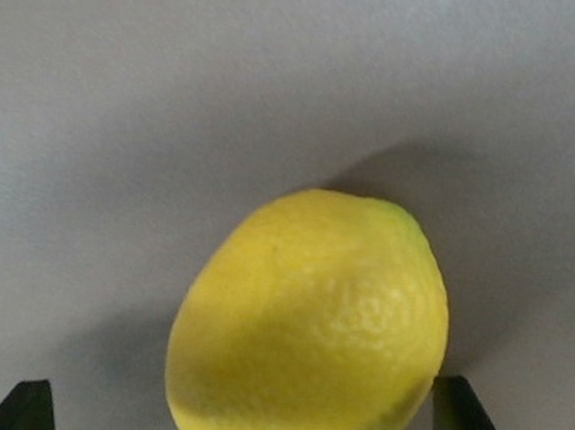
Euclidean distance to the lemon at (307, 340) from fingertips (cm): 3.4
